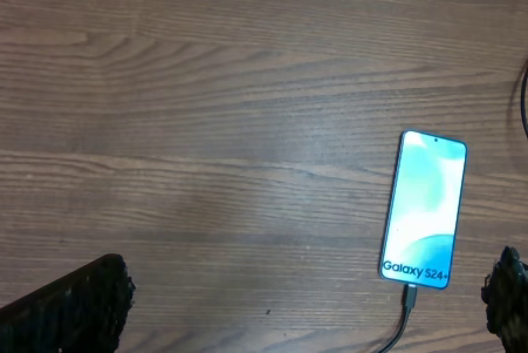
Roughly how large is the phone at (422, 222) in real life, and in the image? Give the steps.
Physical size: about 15.7 cm
Edges: (413, 283), (436, 135)
Size in the image = sqrt((436 - 413)^2 + (283 - 135)^2) = 150 px
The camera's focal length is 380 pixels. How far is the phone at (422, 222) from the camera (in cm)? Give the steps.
Distance = focal length * physical size / size in the image = 380 * 15.7 / 150 = 39.8 cm
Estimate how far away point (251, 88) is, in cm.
40.0
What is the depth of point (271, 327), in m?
0.369
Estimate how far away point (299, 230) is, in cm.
38.6
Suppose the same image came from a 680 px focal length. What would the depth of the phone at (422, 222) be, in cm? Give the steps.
Distance = focal length * physical size / size in the image = 680 * 15.7 / 150 = 71.2 cm
